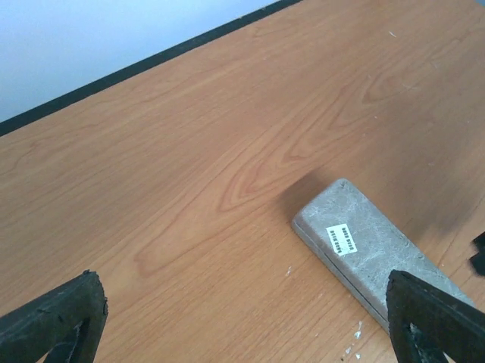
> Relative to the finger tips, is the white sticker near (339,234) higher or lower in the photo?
higher
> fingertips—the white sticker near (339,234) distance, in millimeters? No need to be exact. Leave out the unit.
188
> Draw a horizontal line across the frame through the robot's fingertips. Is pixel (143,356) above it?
no
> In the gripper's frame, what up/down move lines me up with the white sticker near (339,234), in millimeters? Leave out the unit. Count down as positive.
80
